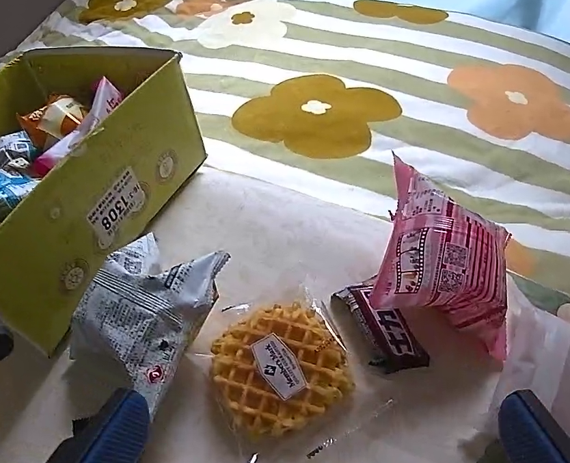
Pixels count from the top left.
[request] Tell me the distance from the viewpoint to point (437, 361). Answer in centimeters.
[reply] 25.2
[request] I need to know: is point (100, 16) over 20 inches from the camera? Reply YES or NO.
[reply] YES
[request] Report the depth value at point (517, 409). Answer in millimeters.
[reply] 88
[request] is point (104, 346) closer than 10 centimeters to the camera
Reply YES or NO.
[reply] NO
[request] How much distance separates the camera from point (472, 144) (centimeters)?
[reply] 65.0
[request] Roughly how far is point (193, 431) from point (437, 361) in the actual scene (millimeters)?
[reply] 167
